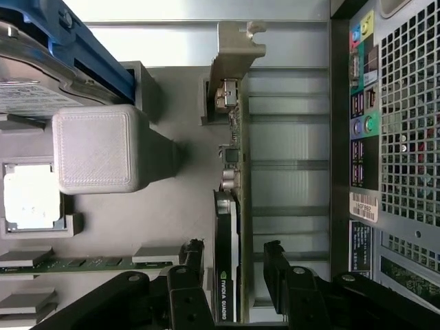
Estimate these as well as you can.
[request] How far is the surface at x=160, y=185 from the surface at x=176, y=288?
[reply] roughly 142 mm
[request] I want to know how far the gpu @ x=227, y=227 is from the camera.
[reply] roughly 154 mm
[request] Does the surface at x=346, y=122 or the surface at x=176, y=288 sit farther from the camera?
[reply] the surface at x=346, y=122
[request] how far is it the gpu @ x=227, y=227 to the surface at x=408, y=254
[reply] roughly 125 mm
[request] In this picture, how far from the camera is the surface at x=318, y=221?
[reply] roughly 232 mm
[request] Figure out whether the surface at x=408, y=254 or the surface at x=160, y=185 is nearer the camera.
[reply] the surface at x=408, y=254
